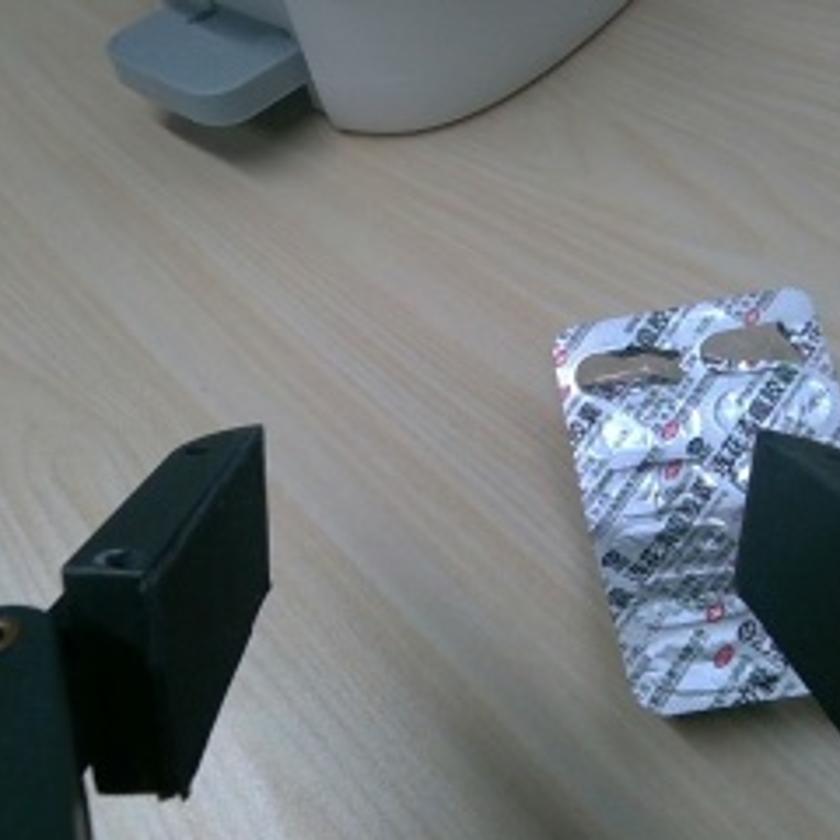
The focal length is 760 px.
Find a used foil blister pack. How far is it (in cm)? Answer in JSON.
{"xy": [684, 376], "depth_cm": 16.3}
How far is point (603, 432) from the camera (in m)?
0.162
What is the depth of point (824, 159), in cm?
21.3
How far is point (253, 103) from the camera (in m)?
0.228
